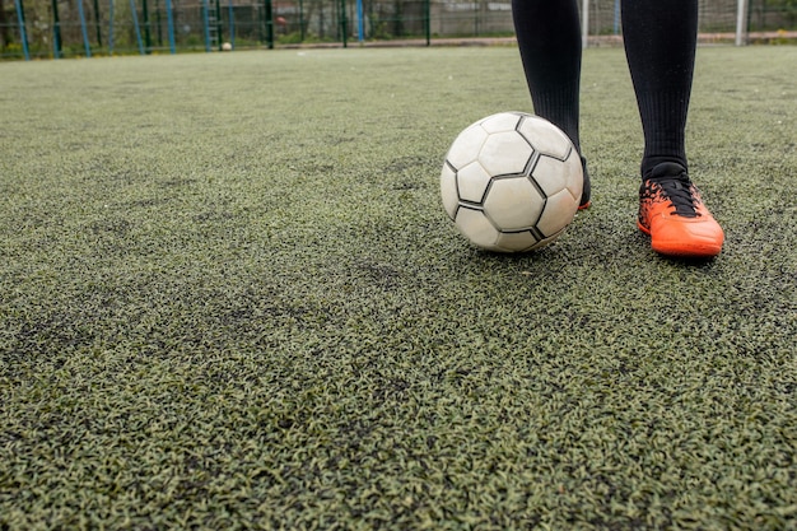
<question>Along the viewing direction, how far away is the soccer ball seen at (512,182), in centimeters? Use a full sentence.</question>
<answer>The camera is separated from the soccer ball seen at (512,182) by 141.8 cm.</answer>
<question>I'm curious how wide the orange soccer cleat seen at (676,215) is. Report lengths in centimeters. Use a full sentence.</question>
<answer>The breadth of the orange soccer cleat seen at (676,215) is about 10.3 cm.</answer>
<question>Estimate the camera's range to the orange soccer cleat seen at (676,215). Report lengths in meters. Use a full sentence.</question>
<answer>Seen from the camera, the orange soccer cleat seen at (676,215) lies at a depth of 1.466 m.</answer>
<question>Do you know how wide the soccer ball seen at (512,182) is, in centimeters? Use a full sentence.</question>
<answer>The width across the soccer ball seen at (512,182) works out to 22.1 cm.</answer>
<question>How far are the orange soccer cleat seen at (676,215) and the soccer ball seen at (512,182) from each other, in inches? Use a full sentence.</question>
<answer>Measured point to point, the orange soccer cleat seen at (676,215) and the soccer ball seen at (512,182) are 10.7 in apart.</answer>
